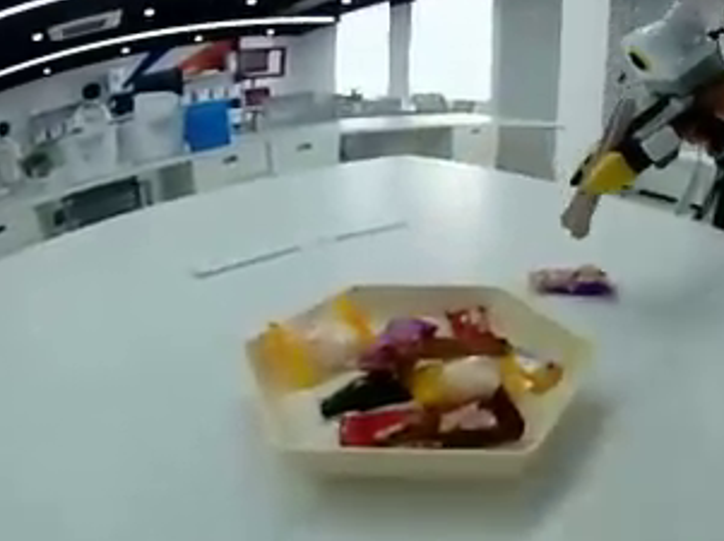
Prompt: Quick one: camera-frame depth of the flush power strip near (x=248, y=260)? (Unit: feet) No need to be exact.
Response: Approx. 2 feet

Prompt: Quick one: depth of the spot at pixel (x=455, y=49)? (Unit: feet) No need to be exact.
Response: Approx. 18 feet

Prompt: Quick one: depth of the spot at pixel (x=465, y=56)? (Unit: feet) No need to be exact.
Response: Approx. 17 feet

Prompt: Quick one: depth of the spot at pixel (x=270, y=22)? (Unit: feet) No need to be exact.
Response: Approx. 22 feet

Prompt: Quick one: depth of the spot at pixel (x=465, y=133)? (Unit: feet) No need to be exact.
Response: Approx. 10 feet

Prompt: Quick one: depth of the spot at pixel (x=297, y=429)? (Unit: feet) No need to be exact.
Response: Approx. 1 foot

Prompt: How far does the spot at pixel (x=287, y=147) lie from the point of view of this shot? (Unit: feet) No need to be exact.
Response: Approx. 9 feet

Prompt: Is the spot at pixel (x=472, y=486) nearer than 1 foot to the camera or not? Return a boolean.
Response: True

